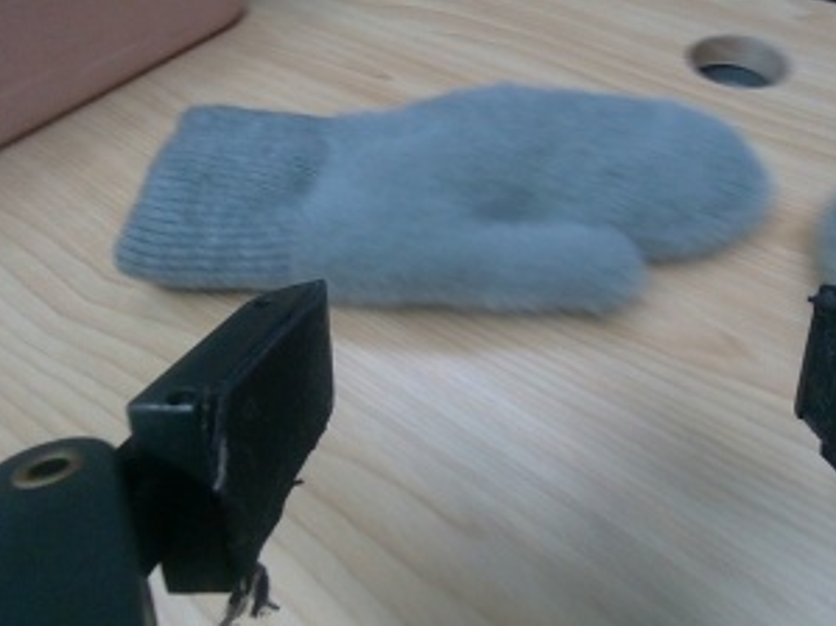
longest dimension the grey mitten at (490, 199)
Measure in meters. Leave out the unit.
0.214
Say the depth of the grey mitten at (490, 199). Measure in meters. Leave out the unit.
0.201
